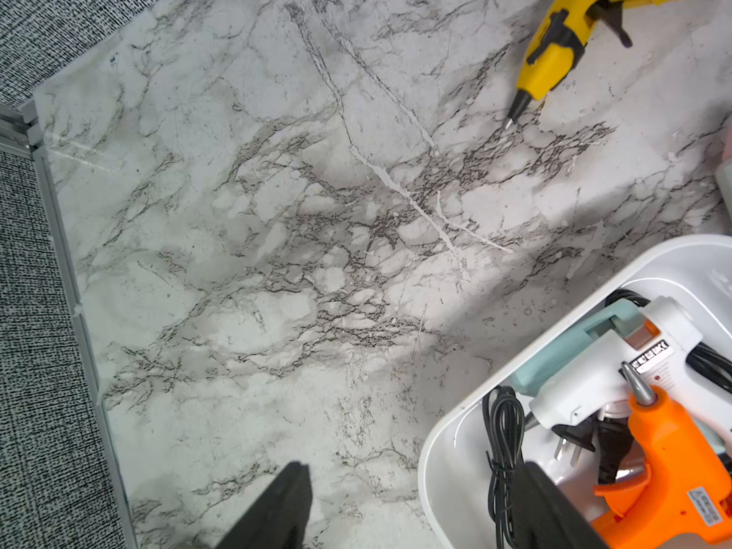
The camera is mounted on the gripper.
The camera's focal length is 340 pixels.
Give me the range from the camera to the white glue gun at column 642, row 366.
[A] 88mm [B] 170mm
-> B
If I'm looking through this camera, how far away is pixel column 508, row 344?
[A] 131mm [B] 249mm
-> B
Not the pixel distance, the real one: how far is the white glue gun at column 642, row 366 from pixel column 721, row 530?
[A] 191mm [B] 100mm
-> B
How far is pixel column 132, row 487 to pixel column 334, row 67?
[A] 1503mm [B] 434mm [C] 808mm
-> B
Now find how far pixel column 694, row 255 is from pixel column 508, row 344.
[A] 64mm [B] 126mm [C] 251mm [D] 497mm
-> B
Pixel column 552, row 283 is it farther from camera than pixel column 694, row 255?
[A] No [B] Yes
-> B
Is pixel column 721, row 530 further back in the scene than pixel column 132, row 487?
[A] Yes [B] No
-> B
